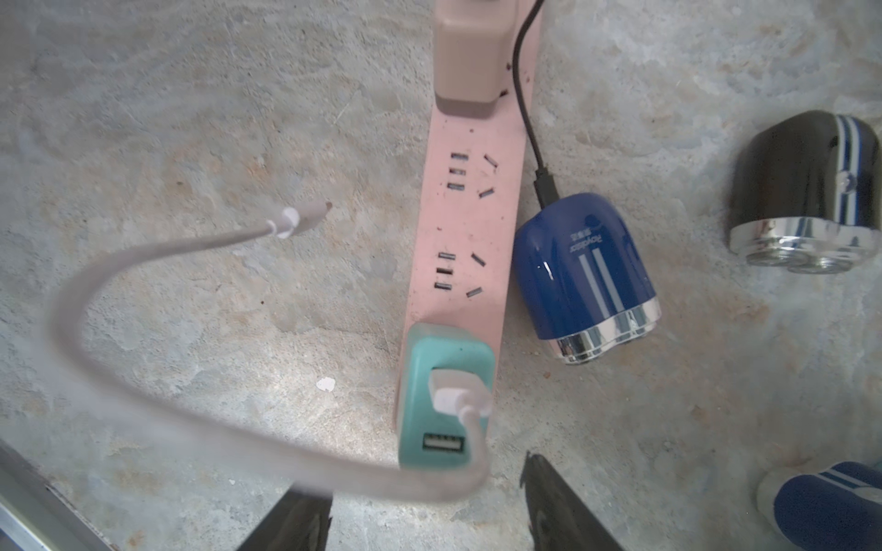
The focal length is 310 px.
Determine the axial distance between the fingertips and the beige charger seen at <473, 52>.
=> 0.080 m
Please find the distance between the blue shaver seen at <582, 276> and the gripper's fingertips.
=> 0.097 m
Need to align with the beige charger seen at <473, 52>: what's my horizontal and vertical correction?
=> Right by 0.016 m / up by 0.111 m
